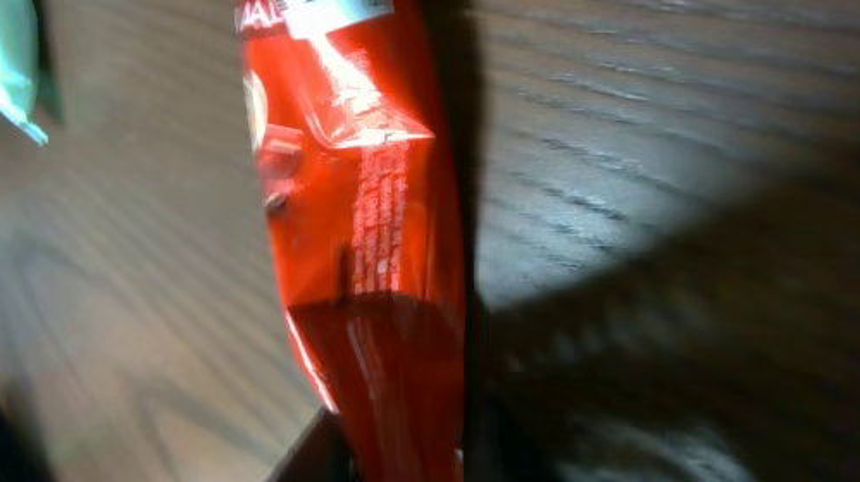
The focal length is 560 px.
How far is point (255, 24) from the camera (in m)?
0.085
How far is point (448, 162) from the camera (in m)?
0.085
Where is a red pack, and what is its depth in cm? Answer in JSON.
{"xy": [345, 111], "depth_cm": 8.3}
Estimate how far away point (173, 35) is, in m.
0.129
